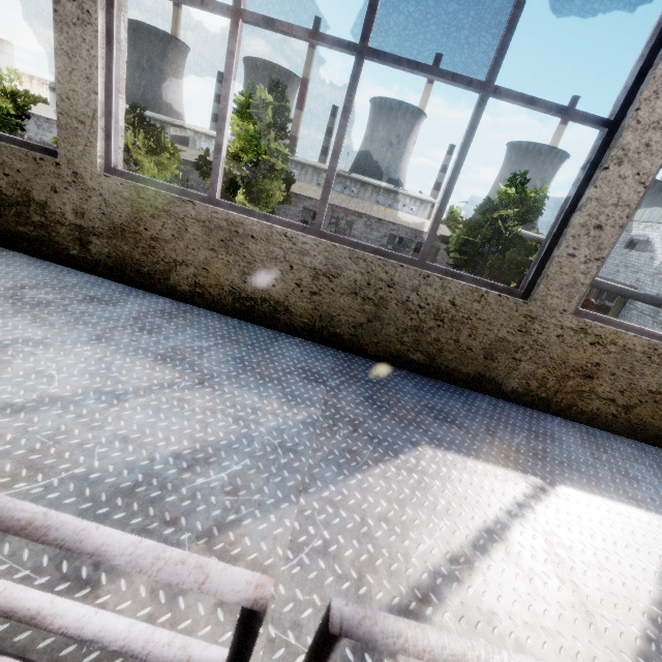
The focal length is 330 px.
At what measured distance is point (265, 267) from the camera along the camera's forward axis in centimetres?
288

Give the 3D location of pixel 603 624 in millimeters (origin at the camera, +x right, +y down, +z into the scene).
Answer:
(1138, 1224, 1382)

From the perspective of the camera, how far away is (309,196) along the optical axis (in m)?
22.8

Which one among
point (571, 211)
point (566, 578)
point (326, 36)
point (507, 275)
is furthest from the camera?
point (507, 275)

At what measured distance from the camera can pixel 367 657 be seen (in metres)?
1.06

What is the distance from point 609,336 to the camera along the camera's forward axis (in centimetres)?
276

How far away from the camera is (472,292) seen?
2.76 metres

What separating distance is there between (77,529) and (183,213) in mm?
2718

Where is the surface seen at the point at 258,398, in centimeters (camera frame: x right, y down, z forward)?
(-46, 43, 211)

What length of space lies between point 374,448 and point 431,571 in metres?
0.69

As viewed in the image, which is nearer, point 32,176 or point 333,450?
point 333,450

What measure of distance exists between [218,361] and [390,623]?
80.1 inches

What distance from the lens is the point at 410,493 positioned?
1.74 meters

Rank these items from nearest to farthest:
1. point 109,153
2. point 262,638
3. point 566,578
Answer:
point 262,638
point 566,578
point 109,153

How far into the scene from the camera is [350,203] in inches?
976

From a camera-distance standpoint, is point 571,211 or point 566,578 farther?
point 571,211

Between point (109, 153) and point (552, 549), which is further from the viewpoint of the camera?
point (109, 153)

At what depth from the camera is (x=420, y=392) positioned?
2777mm

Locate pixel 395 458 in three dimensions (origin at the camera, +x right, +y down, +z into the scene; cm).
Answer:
(38, 75, 195)

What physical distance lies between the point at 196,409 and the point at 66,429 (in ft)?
1.88

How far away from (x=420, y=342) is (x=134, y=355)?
2.24 meters

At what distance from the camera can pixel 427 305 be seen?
2842 millimetres

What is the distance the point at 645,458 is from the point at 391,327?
2.41 meters
